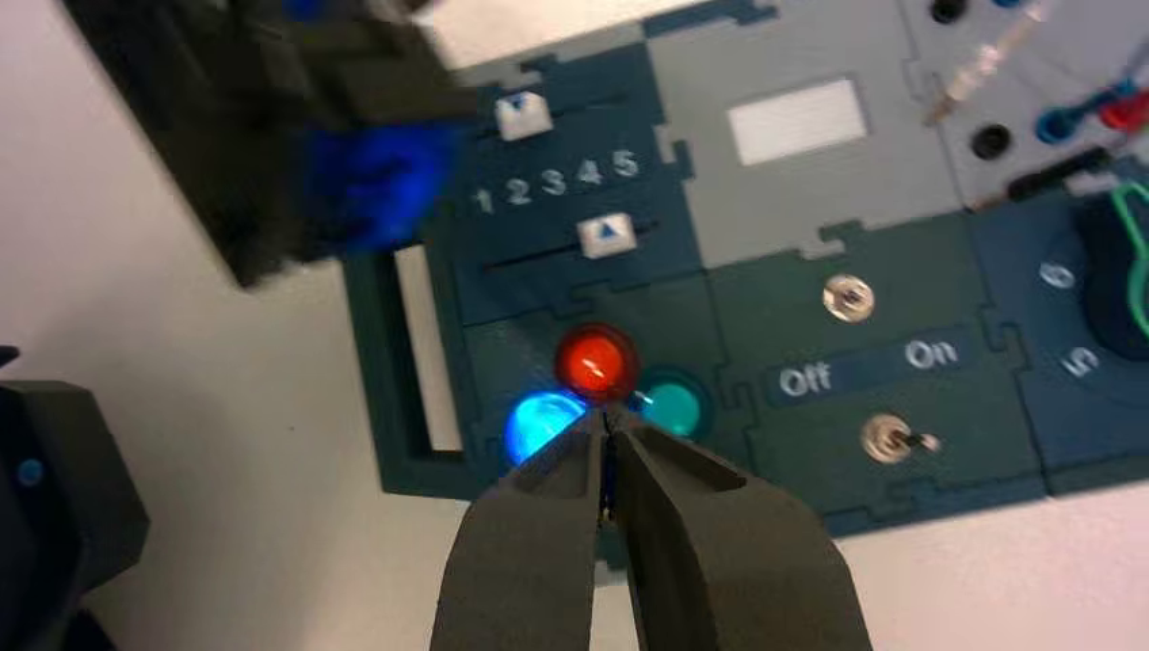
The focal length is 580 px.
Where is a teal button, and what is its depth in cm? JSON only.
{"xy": [672, 410], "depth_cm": 21.1}
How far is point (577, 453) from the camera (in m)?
0.105
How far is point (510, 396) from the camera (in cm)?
22.7
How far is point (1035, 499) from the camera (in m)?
0.202
